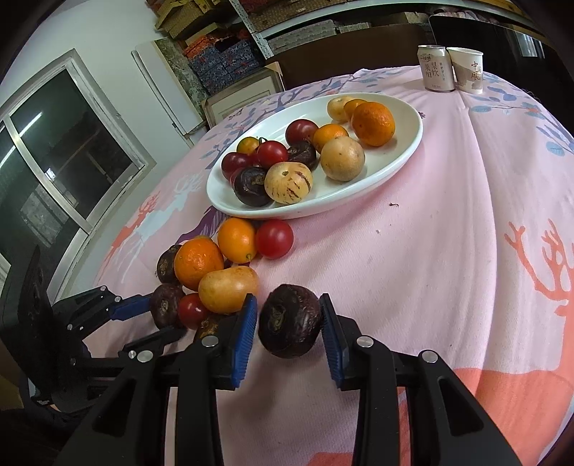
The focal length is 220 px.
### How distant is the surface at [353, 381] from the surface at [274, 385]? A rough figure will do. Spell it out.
Sixty-five millimetres

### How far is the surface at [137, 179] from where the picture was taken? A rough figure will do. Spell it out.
One thousand one hundred fourteen millimetres

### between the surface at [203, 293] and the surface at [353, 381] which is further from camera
The surface at [203, 293]

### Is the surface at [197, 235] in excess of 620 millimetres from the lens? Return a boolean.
False

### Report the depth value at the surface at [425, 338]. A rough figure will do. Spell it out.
Ninety-two millimetres

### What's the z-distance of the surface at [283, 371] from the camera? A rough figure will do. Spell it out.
One hundred fifteen millimetres

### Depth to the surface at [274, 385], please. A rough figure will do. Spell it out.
One hundred eleven millimetres

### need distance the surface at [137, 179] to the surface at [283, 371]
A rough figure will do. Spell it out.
One thousand four hundred sixty-one millimetres

